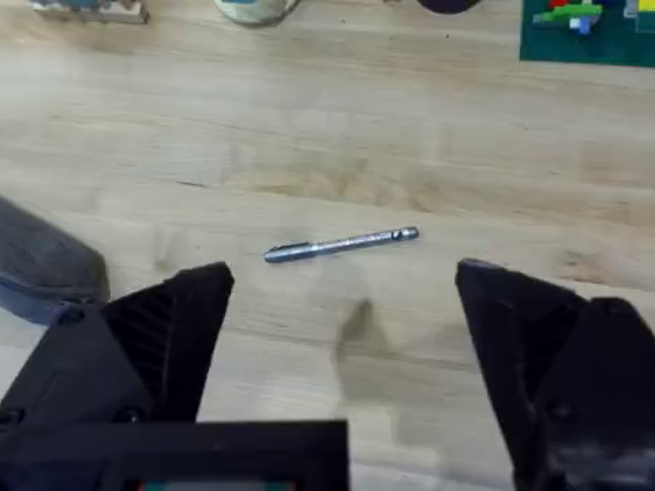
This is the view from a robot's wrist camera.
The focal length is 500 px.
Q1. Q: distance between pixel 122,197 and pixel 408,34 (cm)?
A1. 33.0 cm.

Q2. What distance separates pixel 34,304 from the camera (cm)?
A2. 43.3 cm.

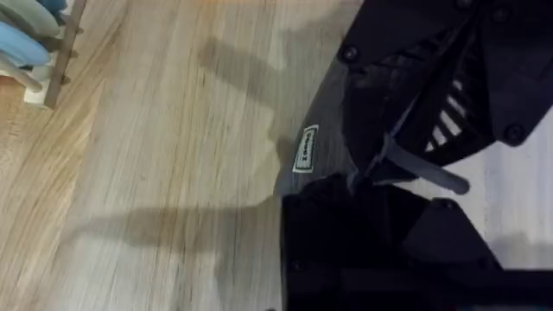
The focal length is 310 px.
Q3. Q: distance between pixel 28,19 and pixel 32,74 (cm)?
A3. 5.2 cm.

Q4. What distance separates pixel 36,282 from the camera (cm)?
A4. 23.2 cm.

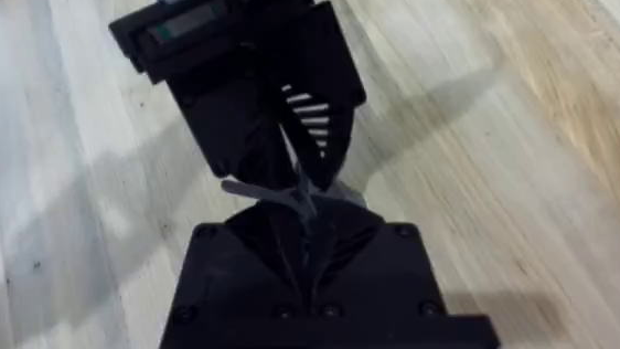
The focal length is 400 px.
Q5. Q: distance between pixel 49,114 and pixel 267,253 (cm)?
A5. 33.2 cm.

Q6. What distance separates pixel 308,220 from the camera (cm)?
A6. 17.4 cm.

